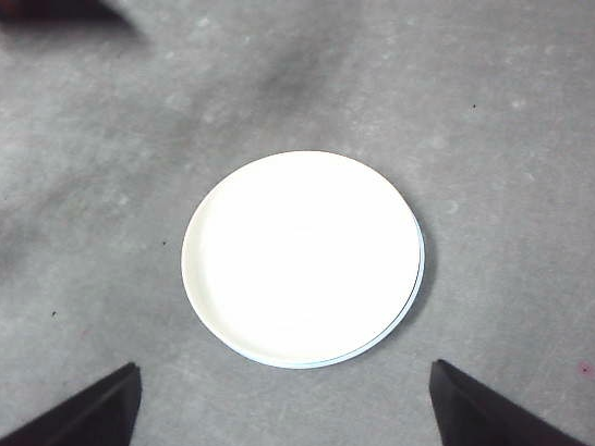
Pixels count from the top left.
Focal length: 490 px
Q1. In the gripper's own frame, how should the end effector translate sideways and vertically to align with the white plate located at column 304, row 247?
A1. right by 1.7 cm, down by 8.0 cm

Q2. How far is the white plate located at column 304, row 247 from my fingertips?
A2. 32.9 cm

